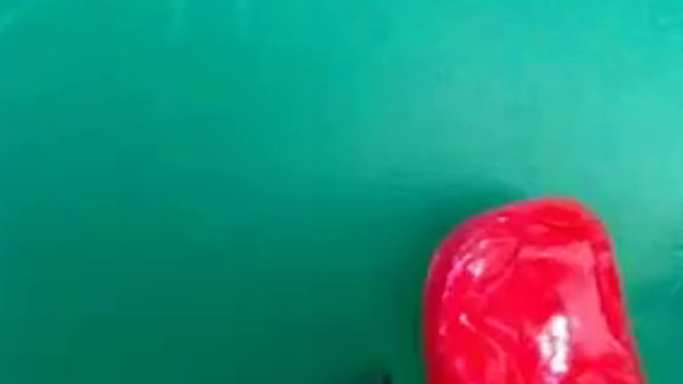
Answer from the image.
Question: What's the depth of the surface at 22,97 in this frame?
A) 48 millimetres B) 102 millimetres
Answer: B

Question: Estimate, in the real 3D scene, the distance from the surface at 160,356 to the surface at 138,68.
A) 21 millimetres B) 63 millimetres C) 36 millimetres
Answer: C

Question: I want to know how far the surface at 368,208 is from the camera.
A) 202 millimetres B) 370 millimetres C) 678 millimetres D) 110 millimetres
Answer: D

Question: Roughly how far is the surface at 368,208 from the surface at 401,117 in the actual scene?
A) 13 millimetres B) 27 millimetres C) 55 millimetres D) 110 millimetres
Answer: A

